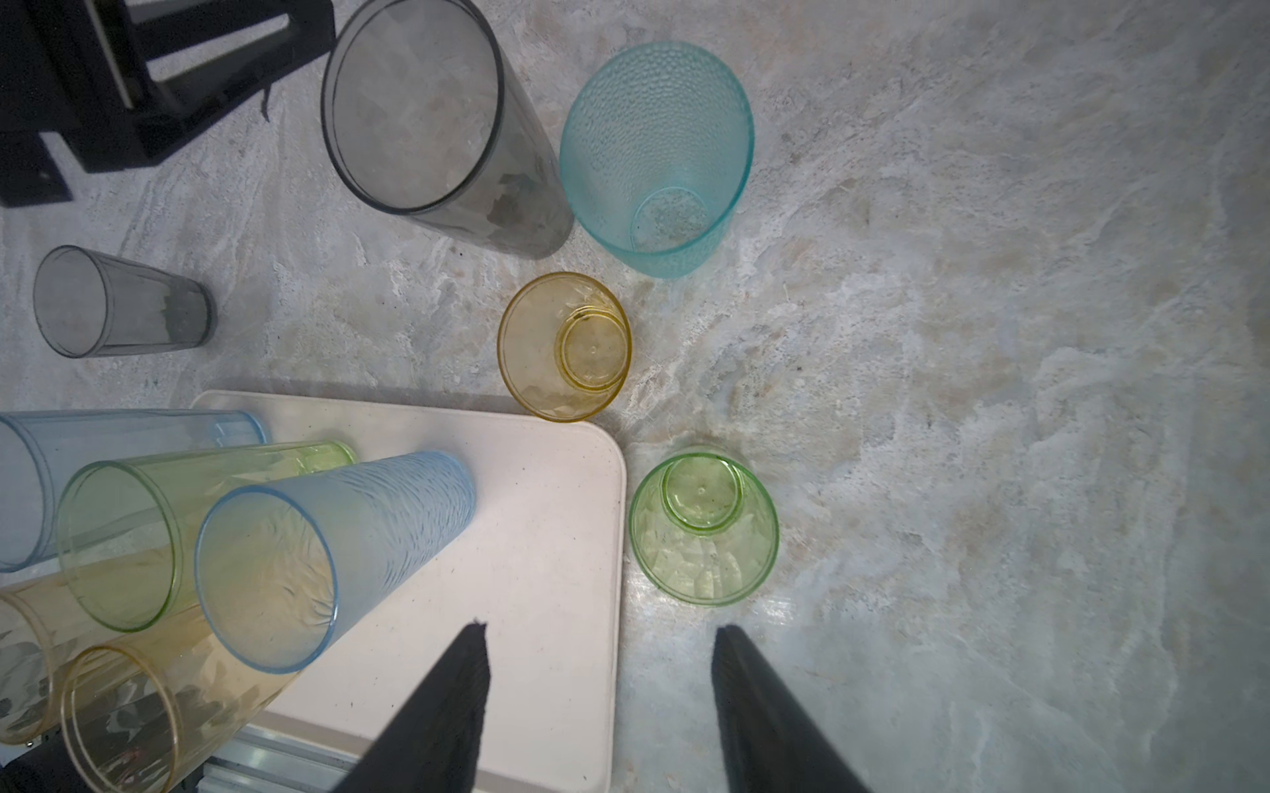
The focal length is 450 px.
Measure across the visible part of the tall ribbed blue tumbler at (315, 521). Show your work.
True size ~ 7.4 cm
Opposite edges: (279, 480), (382, 599)
Apparent size = sqrt((382 - 279)**2 + (599 - 480)**2) = 157 px
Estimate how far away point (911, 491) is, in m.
0.276
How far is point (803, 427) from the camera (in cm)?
28.8
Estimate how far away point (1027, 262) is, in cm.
25.7
